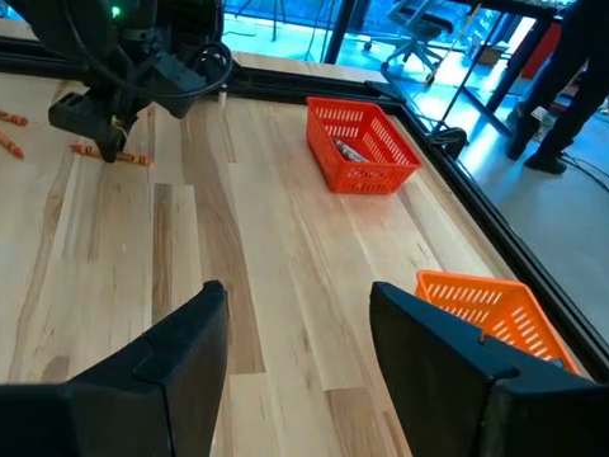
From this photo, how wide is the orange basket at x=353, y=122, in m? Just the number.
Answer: 0.127
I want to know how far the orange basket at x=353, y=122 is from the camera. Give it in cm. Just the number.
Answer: 60.6
